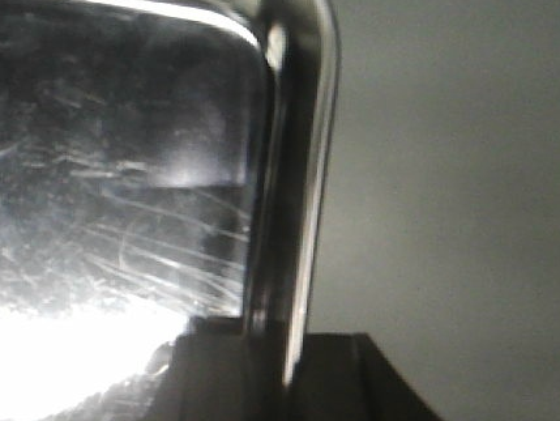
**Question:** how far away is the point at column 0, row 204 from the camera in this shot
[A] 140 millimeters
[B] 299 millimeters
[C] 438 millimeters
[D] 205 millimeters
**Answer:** A

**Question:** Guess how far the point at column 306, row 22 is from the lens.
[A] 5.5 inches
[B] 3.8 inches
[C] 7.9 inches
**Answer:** A

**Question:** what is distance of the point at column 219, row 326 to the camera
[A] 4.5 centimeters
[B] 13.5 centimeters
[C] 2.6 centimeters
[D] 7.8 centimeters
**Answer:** B

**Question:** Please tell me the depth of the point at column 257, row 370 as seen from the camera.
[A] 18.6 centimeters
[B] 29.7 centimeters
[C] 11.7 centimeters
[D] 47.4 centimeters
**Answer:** C

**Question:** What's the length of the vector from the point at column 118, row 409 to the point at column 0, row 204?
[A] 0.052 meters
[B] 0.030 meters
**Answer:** A

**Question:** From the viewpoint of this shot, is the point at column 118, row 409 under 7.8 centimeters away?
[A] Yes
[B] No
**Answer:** B

